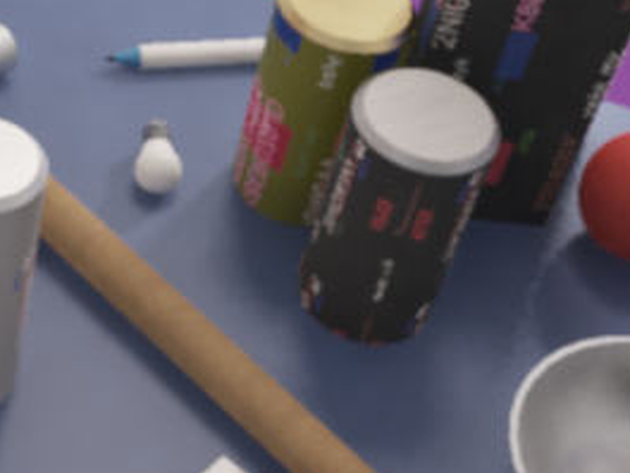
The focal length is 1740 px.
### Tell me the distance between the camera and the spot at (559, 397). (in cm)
80.4 centimeters.

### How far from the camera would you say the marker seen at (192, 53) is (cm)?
93.1 centimeters.

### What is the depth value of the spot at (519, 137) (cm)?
86.4 centimeters.

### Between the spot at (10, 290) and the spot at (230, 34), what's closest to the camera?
The spot at (10, 290).

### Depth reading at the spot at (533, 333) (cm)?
85.9 centimeters.

